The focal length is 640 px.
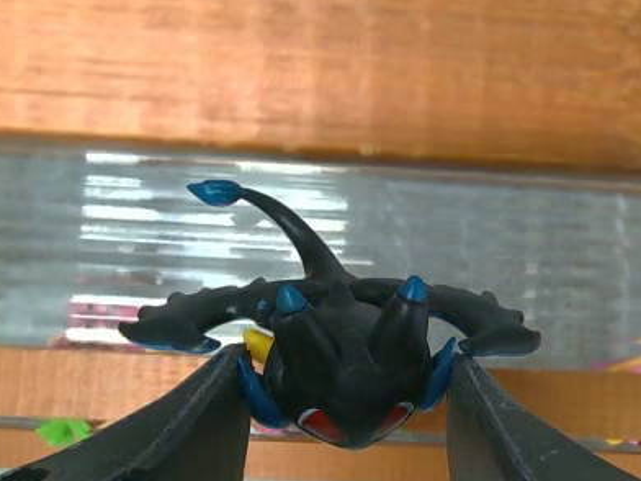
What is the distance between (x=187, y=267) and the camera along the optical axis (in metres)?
0.34

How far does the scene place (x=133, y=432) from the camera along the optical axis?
0.09 meters

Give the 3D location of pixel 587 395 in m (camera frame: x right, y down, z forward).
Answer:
(0.079, 0.046, 0.180)

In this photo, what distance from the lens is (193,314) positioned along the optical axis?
0.15m

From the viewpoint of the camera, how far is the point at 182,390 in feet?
0.37

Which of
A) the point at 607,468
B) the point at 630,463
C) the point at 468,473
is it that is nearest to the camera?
the point at 607,468

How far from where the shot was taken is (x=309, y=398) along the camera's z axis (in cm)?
13.1

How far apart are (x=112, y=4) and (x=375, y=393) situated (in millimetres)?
94

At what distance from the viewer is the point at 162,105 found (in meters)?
0.06

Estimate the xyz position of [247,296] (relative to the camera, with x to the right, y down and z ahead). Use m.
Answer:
(-0.016, 0.013, 0.148)

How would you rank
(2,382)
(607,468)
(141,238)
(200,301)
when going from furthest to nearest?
(141,238)
(2,382)
(200,301)
(607,468)

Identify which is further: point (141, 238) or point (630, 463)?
point (141, 238)

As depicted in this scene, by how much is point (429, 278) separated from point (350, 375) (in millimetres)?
220

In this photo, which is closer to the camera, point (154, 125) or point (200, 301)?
point (154, 125)

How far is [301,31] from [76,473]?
0.06m

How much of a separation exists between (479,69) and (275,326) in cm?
8.8

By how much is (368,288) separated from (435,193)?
210 millimetres

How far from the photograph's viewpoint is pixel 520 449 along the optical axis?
0.09 metres

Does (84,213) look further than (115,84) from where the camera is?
Yes

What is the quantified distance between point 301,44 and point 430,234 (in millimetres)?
298

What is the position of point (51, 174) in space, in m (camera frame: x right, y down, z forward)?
(-0.142, -0.035, 0.357)

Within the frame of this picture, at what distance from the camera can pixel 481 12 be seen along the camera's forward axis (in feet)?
0.18

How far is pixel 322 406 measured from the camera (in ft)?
0.43
